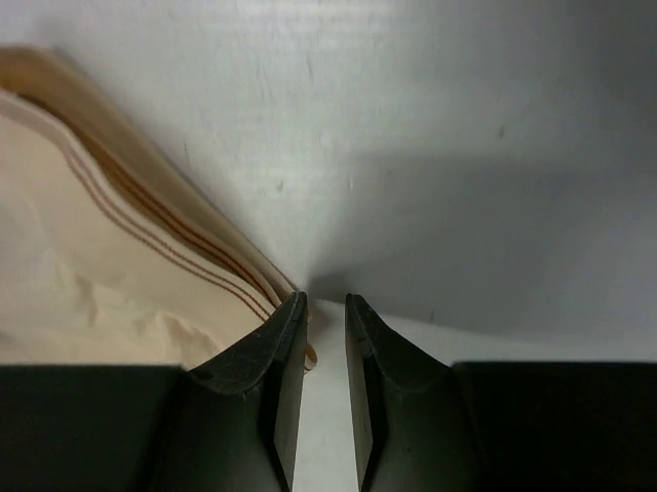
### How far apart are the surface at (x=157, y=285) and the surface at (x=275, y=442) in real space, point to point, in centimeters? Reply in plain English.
The distance from the surface at (x=157, y=285) to the surface at (x=275, y=442) is 11.4 cm.

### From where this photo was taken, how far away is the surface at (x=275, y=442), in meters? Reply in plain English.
Along the camera's viewing axis, the surface at (x=275, y=442) is 0.068 m out.

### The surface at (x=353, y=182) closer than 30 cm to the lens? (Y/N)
Y

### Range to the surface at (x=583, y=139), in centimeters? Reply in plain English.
Along the camera's viewing axis, the surface at (x=583, y=139) is 10.9 cm out.

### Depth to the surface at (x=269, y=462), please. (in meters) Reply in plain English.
In camera coordinates, the surface at (x=269, y=462) has a depth of 0.064 m.

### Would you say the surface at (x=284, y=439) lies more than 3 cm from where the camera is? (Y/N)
Y

